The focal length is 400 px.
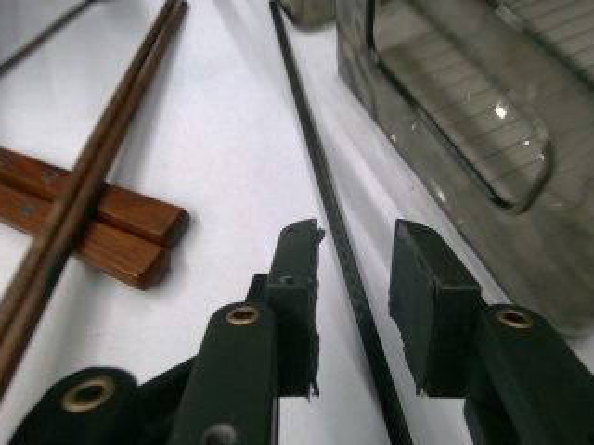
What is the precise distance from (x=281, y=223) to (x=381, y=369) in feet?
0.208

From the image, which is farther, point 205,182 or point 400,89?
point 205,182

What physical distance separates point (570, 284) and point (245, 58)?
17.5cm

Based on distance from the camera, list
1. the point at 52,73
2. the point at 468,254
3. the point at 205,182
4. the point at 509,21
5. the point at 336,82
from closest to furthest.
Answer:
the point at 509,21, the point at 468,254, the point at 205,182, the point at 336,82, the point at 52,73

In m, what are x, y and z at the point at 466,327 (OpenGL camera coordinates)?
(0.030, -0.018, -0.069)

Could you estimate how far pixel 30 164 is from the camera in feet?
0.558

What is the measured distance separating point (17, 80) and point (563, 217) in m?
0.256

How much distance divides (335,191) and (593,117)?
95 millimetres

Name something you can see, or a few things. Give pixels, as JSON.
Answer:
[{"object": "thin black straight rod", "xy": [331, 223]}]

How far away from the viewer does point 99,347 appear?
0.454ft

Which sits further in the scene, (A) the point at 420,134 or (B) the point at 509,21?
(A) the point at 420,134

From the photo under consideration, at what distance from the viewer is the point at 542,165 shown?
0.091m

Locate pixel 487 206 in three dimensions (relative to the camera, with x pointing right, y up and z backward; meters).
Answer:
(0.057, 0.005, -0.118)

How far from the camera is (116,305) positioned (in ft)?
0.479

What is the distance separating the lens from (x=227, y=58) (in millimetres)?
207

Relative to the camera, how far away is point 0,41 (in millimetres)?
238

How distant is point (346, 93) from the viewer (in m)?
0.185

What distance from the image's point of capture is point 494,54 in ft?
0.296
